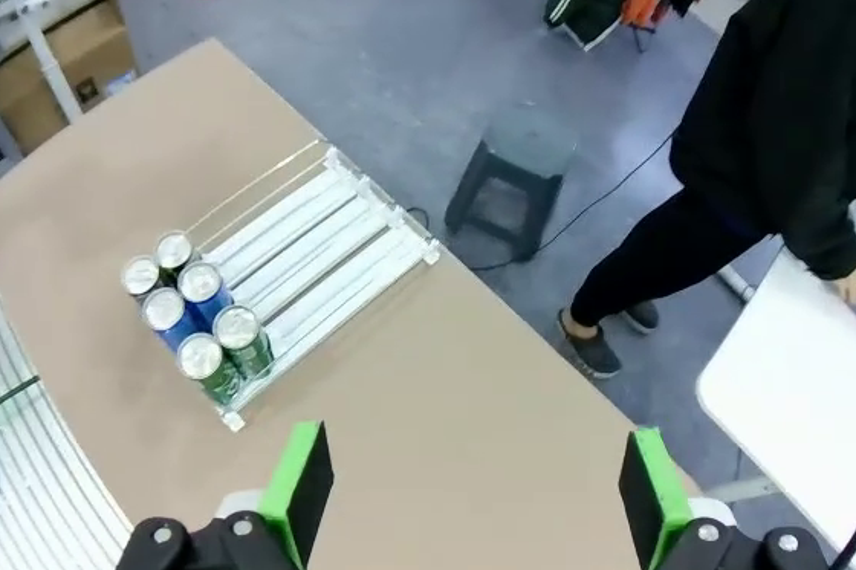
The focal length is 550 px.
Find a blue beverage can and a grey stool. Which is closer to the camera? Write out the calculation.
Blue beverage can: at (167, 314), depth: about 55.8 cm
Grey stool: at (526, 148), depth: about 153.2 cm
Compare the depths: 55.8 < 153.2
Closer to the camera: blue beverage can
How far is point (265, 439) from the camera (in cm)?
65.3
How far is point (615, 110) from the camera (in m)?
2.268
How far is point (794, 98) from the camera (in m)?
0.648
